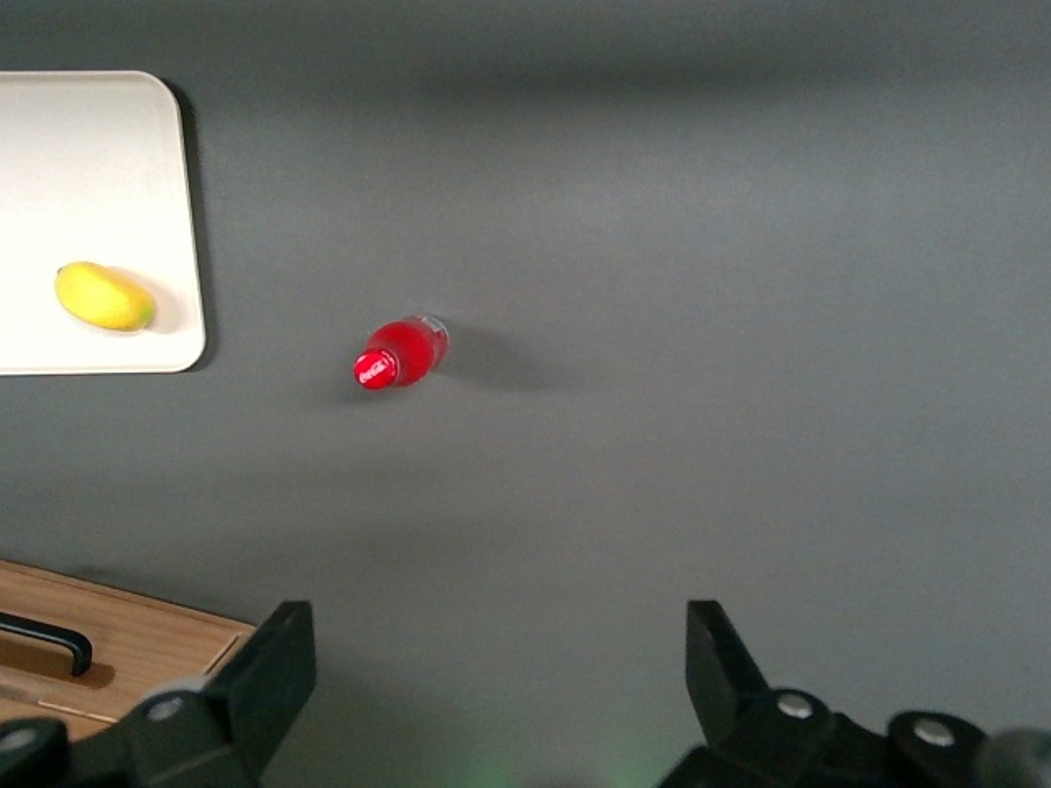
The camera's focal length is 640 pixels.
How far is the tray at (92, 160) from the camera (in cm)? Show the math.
True size ≈ 27.1 cm
Edges: (102, 73), (102, 371)
Size in the image = 371 - 73 = 298 px
Depth = focal length × true size / size in the image = 640 × 27.1 / 298 = 58.2 cm
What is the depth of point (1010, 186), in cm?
59.7
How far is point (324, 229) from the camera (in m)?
0.588
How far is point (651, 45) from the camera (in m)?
0.567
